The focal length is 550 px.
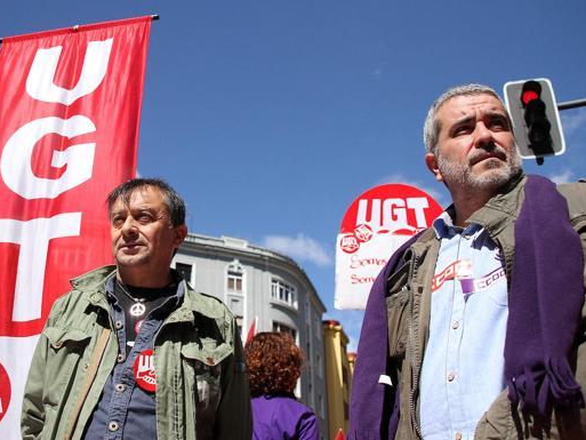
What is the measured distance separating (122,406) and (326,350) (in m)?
50.1

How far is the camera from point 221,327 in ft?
8.94

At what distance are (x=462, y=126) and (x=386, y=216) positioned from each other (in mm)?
4178

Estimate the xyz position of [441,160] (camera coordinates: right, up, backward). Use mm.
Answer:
(673, 269, -2474)

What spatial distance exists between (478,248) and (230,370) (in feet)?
4.39

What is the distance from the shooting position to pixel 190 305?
2666mm

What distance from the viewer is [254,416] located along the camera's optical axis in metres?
3.62

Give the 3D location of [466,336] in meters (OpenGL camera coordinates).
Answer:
(0.60, -0.40, -1.89)

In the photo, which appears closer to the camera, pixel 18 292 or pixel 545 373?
pixel 545 373

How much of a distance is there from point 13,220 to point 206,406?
8.25 ft

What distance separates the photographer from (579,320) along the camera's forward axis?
5.10 feet

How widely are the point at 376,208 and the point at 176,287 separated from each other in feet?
13.4

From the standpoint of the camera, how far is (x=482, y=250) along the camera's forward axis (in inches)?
81.8

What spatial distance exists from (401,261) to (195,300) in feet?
3.42

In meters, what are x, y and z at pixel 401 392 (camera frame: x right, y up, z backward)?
(0.41, -0.66, -2.08)

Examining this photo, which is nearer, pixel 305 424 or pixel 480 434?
pixel 480 434

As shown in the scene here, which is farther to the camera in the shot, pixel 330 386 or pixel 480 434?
pixel 330 386

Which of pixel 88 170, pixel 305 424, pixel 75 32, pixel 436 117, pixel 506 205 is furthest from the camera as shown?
pixel 75 32

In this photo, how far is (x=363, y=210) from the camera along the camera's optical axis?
21.8ft

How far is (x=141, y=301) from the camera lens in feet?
8.94

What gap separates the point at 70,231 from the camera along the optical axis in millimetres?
4063

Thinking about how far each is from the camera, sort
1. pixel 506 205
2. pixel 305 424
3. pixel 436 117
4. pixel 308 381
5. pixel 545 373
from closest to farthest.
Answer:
pixel 545 373
pixel 506 205
pixel 436 117
pixel 305 424
pixel 308 381

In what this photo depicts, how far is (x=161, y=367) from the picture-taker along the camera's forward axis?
2.43 m
